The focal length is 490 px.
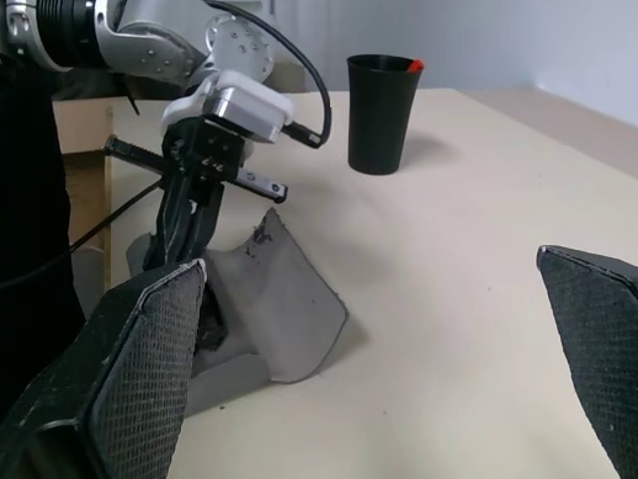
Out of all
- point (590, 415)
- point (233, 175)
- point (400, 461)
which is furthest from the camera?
point (233, 175)

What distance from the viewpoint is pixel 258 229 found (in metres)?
0.389

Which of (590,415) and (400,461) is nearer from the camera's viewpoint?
(590,415)

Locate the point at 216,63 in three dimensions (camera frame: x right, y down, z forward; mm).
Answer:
(-68, -117, 323)

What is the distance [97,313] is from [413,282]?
0.314 m

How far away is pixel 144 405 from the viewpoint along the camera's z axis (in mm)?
69

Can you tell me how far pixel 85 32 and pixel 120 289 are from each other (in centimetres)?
31.4

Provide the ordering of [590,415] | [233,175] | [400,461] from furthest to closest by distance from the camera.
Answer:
[233,175] > [400,461] > [590,415]

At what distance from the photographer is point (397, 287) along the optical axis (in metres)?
0.360

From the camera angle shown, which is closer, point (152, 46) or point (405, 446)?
point (405, 446)

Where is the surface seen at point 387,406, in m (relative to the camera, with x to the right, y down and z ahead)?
(0.038, 0.092, 0.266)

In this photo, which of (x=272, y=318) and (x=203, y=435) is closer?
(x=203, y=435)

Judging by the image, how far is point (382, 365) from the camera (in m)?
0.292

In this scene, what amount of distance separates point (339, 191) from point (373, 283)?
6.15 inches

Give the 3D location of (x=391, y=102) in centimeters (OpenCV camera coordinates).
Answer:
(7.3, -13.7, 48.7)

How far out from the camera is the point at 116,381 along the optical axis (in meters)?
0.062

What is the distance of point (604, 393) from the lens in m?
0.078

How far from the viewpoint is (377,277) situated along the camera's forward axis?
0.369 m

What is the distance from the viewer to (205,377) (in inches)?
9.96

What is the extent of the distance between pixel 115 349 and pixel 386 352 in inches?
9.96

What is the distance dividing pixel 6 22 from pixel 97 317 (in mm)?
348

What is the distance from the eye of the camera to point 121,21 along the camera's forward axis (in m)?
0.318

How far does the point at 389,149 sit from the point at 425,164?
0.224 feet
